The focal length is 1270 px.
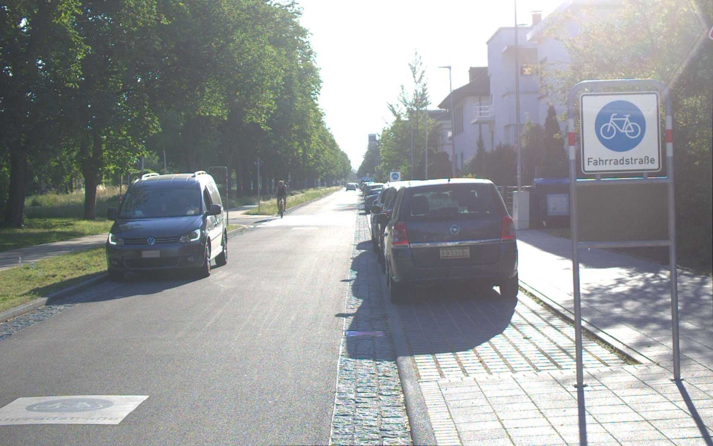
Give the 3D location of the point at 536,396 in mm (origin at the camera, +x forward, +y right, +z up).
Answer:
(9367, 1338, -1297)

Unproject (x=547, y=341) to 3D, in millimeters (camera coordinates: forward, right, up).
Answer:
(12573, 1907, -1206)

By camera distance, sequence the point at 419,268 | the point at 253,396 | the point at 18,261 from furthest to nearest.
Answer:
1. the point at 18,261
2. the point at 419,268
3. the point at 253,396

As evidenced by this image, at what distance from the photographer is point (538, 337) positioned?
42.6ft

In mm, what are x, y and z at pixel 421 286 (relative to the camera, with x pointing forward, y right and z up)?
(17157, 907, -912)

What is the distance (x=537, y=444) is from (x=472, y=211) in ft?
29.2

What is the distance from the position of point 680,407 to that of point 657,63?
1571cm

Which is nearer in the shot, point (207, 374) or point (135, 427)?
point (135, 427)

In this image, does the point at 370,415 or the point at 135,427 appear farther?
the point at 370,415

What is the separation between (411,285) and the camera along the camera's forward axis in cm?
1687

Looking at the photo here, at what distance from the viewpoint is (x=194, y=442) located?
312 inches

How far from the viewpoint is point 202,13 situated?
4446 centimetres

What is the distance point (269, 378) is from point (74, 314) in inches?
258

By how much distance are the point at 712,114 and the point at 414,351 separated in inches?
537

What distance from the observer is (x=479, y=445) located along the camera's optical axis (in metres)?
7.73

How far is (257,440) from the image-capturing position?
802cm

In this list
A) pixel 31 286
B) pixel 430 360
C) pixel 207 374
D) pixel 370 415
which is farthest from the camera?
pixel 31 286

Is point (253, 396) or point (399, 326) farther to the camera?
point (399, 326)

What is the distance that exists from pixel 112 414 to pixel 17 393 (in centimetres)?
136

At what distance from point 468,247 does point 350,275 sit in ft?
19.5

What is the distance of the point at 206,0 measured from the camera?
155ft

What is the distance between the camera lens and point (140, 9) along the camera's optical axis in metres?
36.2

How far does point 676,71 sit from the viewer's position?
2391 centimetres
